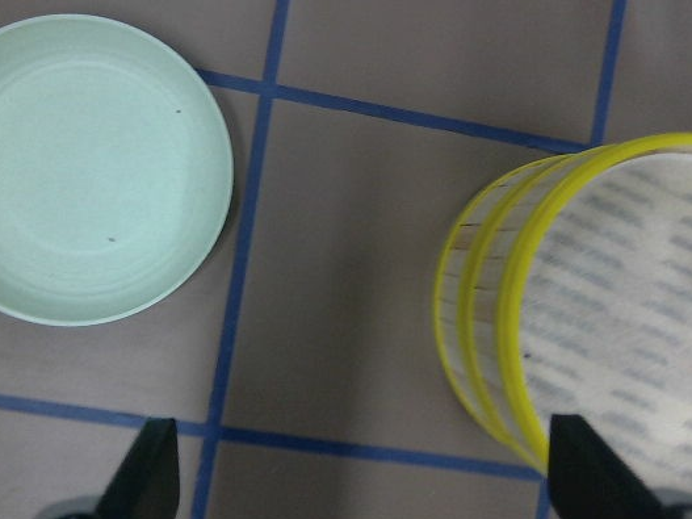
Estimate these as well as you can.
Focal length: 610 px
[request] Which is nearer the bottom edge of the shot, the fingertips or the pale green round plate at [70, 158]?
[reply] the fingertips
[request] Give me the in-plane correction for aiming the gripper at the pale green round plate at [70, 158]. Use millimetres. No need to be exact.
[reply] left: 175 mm, up: 67 mm
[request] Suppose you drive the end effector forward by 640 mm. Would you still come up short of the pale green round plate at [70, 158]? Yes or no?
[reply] no
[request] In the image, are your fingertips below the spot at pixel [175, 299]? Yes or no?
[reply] yes
